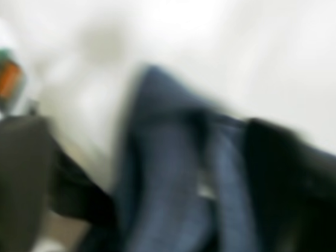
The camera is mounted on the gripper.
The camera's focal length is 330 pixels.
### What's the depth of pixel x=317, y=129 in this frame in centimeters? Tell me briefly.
Close to 23.9 cm.

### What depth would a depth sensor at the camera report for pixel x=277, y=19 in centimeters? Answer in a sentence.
The camera is 25.0 cm from pixel x=277, y=19.

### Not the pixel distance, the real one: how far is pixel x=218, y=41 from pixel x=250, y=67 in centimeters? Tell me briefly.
About 3.0 cm, straight-line.

